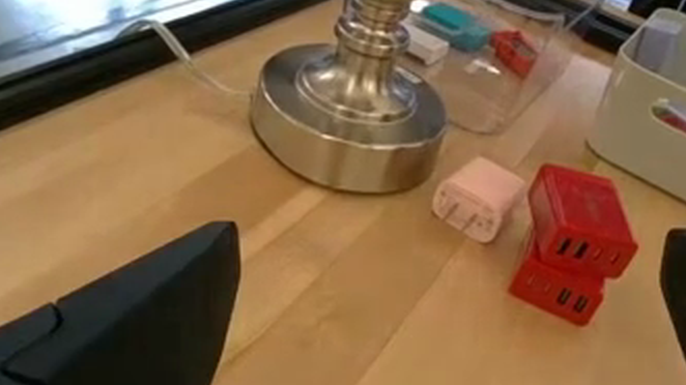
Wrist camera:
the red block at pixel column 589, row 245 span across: 5.5 centimeters
